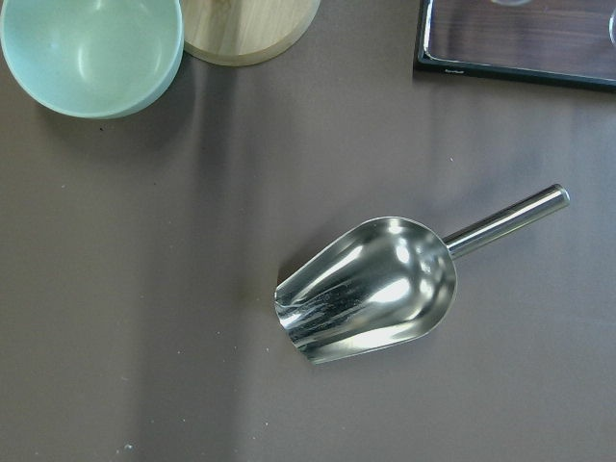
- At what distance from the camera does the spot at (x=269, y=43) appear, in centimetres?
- About 37.1 cm.
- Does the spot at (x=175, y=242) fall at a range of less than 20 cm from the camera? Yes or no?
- No.
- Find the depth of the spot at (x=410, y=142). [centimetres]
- About 38.0 cm.
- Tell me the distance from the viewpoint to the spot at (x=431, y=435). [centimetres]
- About 37.6 cm.
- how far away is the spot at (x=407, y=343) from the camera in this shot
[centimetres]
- About 37.8 cm.
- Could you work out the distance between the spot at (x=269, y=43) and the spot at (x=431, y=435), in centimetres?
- About 35.7 cm.
